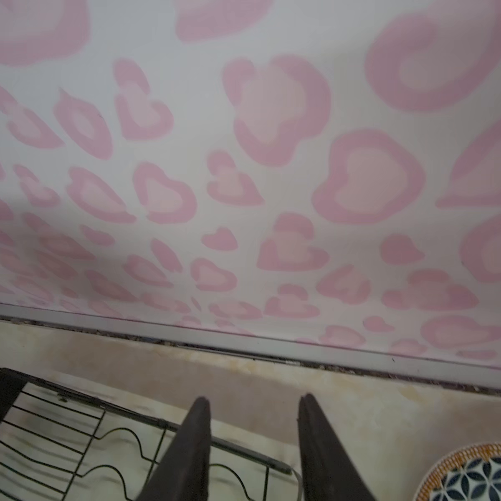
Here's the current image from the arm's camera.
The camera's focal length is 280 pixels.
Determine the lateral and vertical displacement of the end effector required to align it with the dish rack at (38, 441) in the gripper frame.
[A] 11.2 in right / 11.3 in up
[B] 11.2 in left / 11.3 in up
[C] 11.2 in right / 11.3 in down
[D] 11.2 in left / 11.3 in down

D

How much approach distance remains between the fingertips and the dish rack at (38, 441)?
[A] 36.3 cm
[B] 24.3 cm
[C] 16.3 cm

C

